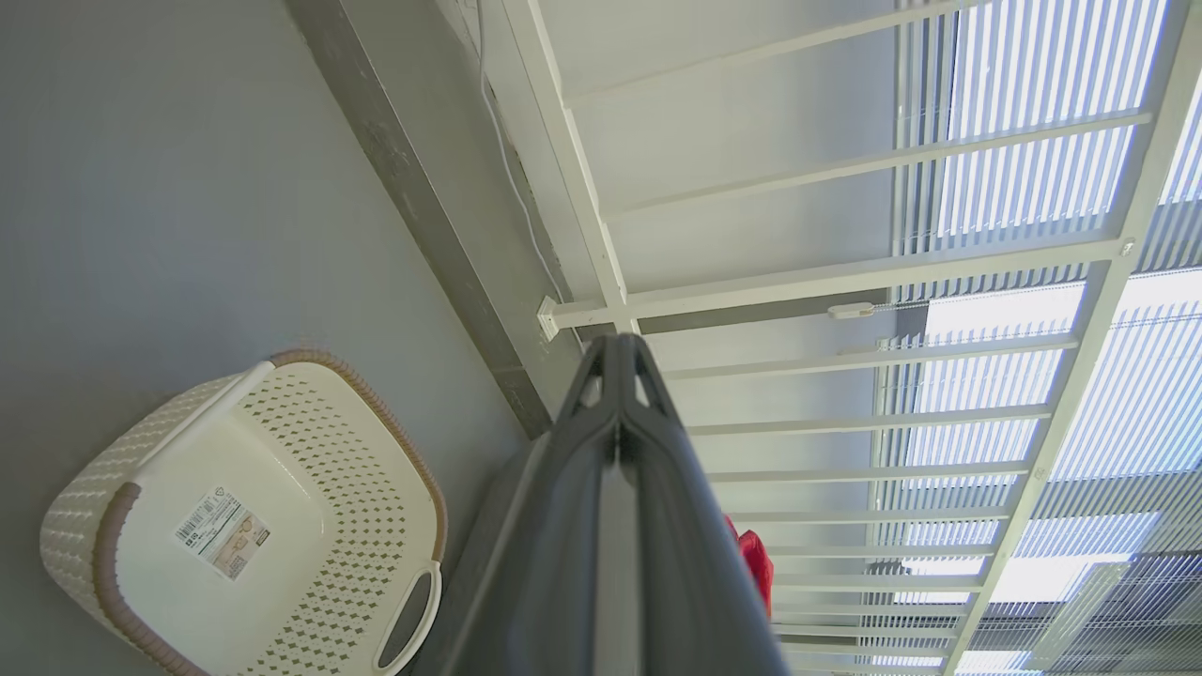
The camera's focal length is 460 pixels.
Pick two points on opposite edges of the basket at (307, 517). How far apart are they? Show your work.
True size ≈ 25.5 cm
Edges: (132, 644), (410, 444)
Size in the image = √((410 - 132)² + (644 - 444)²) = 342 px
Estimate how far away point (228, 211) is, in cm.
46.5
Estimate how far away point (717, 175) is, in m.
0.978
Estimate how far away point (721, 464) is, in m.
1.242
